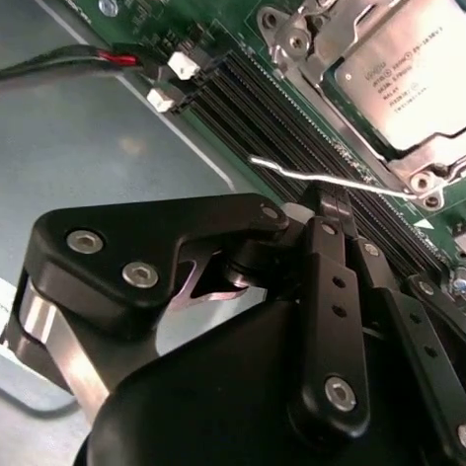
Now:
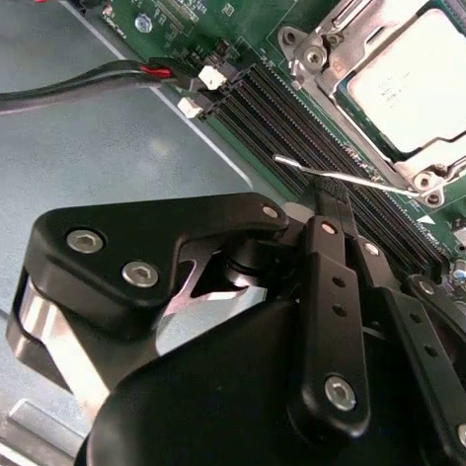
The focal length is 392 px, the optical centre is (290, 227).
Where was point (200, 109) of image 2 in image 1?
[172, 101]
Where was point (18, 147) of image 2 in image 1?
out of view
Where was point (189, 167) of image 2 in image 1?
[161, 166]
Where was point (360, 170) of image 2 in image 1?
[351, 169]
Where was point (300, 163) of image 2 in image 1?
[283, 163]
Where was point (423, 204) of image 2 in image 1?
[420, 208]
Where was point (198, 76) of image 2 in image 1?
[168, 64]
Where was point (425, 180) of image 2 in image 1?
[422, 180]
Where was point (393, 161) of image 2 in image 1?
[387, 159]
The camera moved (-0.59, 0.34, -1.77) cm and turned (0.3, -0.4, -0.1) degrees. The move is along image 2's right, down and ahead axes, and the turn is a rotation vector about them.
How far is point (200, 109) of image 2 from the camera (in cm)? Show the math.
Same point in image 1: (172, 101)
Lens distortion: small
With the camera's turn undone = (172, 101) rotated by (-0.3, 0.4, 0.1) degrees = (175, 103)
Parallax in x = 175 − 200 = -25 px
Pixels from centre = 175 − 290 = -115 px
Depth = (focal length × move right − pixels from centre × move ahead) ÷ parallax = (392 × (-0.59) − (-115) × (-1.77)) ÷ (-25) = (-231.28 − 203.55) ÷ (-25) = -434.83 ÷ (-25) = 17.4 cm
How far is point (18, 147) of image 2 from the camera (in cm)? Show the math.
Same point in image 1: out of view, so can't triangulate
Estimated depth ≈ 13.6 cm
